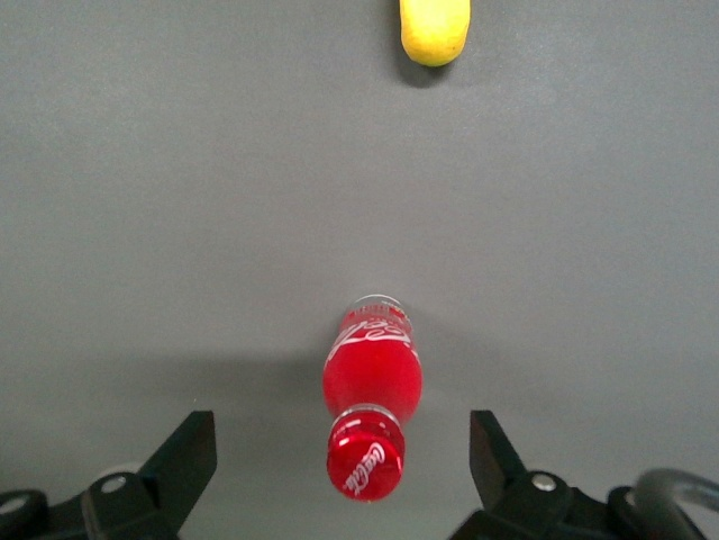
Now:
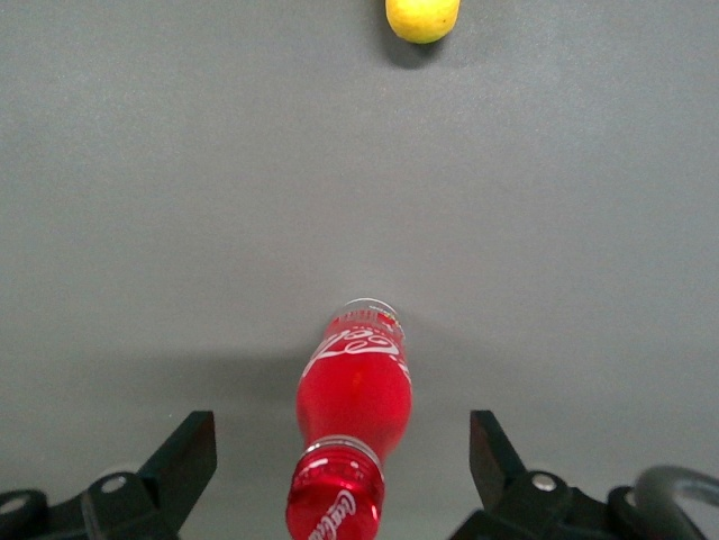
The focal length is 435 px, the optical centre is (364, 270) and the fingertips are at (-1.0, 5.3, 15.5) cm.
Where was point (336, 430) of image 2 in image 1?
[364, 399]
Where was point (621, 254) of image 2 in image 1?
[610, 258]
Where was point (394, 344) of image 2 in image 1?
[406, 334]
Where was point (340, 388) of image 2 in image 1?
[364, 367]
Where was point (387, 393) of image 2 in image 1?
[403, 373]
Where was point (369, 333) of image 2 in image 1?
[384, 324]
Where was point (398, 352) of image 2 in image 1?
[410, 341]
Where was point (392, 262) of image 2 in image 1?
[402, 262]
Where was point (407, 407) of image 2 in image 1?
[419, 388]
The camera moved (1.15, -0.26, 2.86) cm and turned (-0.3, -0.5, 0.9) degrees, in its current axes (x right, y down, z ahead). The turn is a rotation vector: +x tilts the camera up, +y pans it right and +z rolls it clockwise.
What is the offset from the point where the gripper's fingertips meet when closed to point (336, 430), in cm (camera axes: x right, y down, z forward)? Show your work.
Same point in image 1: (364, 399)
Lens distortion: small
With the camera's turn undone = (364, 399) rotated by (0.3, 0.5, -0.9) degrees = (370, 396)
Shift in x = 370 - 336 = 34 px
Pixels from centre = 370 - 364 = 6 px
Depth = (focal length × move right - pixels from centre × move ahead) / shift = (435 × 1.15 - 6 × 2.86) / 34 = (500.25 - 17.16) / 34 = 483.09 / 34 = 14.2 cm
Right of the camera = (x - centre x) × depth / focal length = (336 - 364) × 14.2 / 435 = -0.9 cm
Down from the camera = (y - centre y) × depth / focal length = (430 - 270) × 14.2 / 435 = 5.2 cm
From the fingertips = (right, down, depth) - fingertips = (-0.9, 5.2, 14.2) - (-1.0, 5.3, 15.5) = (0.1, -0.1, -1.3) cm
Between the fingers? yes
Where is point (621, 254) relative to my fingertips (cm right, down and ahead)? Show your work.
Same point in image 1: (610, 258)
Lens distortion: small
With the camera's turn undone = (610, 258) rotated by (0.3, 0.5, -0.9) degrees = (615, 252)
Shift in x = 615 - 621 = -6 px, too small to triangulate
Estimated depth ≈ 29.4 cm
Right of the camera ≈ 17.6 cm
Down from the camera ≈ -1.1 cm
From the fingertips = (right, down, depth) - fingertips = (17.6, -1.1, 29.4) - (-1.0, 5.3, 15.5) = (18.6, -6.4, 13.9) cm
Between the fingers? no
